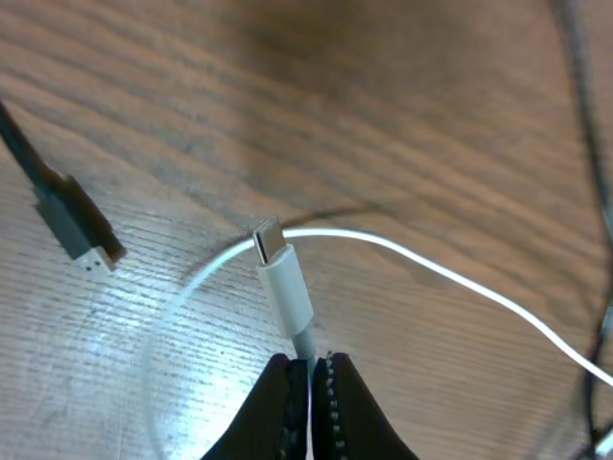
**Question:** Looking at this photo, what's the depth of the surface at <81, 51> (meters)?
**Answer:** 0.164 m

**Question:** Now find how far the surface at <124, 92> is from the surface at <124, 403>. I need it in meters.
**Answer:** 0.143 m

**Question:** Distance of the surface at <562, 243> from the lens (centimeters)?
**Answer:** 21.4 cm

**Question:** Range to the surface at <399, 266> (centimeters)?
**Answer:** 20.3 cm

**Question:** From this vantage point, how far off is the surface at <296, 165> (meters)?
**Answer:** 0.186 m

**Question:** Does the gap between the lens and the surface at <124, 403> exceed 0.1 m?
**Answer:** yes

